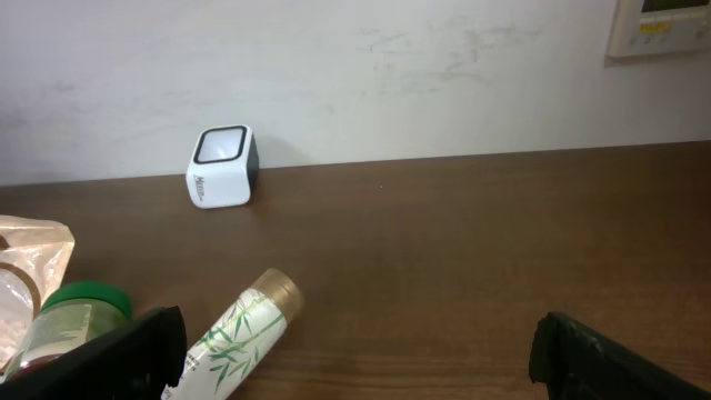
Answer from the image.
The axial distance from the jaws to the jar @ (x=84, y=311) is 143 millimeters.
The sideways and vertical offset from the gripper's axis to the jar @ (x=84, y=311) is 209 millimeters to the left and 124 millimeters down.
